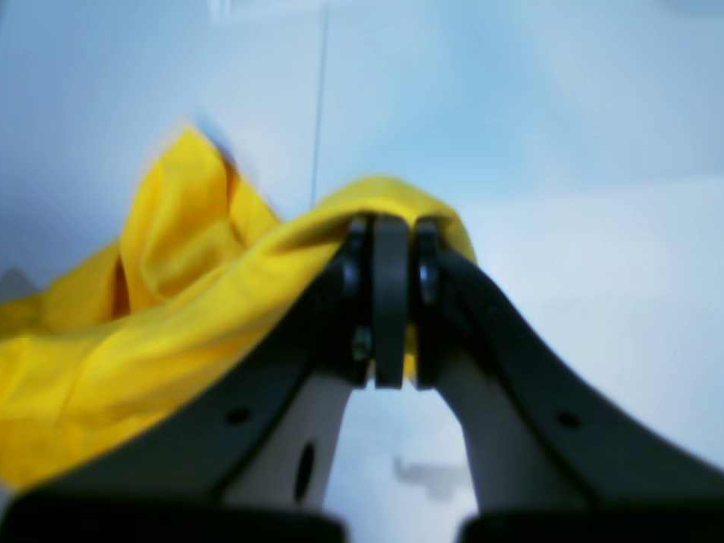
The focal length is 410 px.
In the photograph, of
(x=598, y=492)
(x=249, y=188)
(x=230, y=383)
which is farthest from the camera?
(x=249, y=188)

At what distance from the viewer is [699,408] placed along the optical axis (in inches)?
8.99

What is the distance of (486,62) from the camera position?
29.7 cm

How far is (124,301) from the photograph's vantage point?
14.14 inches

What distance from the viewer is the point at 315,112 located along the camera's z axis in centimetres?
33.9

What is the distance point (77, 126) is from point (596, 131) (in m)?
0.462

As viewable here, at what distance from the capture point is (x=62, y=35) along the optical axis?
45.0cm

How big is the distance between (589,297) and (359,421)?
0.590ft

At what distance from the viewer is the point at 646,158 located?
254mm

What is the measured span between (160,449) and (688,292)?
29.3 cm

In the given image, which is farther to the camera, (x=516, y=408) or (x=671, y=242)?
(x=671, y=242)

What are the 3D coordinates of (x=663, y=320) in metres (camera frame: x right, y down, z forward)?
(0.188, 0.031, 0.240)

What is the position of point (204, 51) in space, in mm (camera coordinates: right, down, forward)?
(-139, -197, 385)

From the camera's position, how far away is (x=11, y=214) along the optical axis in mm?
438

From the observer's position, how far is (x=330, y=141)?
33.1 cm

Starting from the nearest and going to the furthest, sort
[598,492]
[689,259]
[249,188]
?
1. [598,492]
2. [689,259]
3. [249,188]

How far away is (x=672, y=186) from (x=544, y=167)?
80 mm

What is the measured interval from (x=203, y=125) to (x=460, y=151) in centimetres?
22.7

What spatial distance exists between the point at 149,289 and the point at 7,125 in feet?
0.929

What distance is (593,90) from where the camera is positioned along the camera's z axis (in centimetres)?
26.9

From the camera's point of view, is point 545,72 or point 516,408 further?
point 545,72

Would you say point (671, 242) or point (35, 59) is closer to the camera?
point (671, 242)

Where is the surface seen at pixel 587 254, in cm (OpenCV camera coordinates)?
(15.0, -1.1, 26.0)
